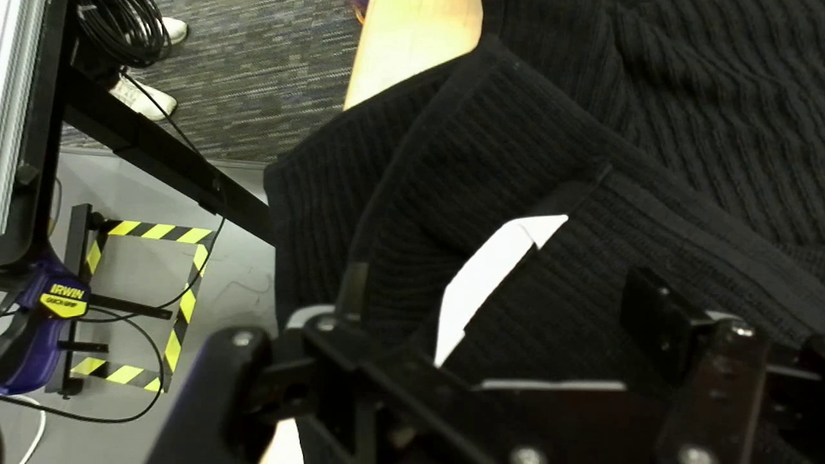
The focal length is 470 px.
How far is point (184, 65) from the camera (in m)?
1.74
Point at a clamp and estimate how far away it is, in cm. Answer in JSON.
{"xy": [48, 316], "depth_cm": 47.0}
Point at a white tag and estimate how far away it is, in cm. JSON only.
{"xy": [487, 270], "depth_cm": 18.1}
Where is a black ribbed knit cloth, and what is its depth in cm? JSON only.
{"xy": [412, 180], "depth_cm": 20.9}
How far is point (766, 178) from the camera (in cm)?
19.5
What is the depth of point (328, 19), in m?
1.67
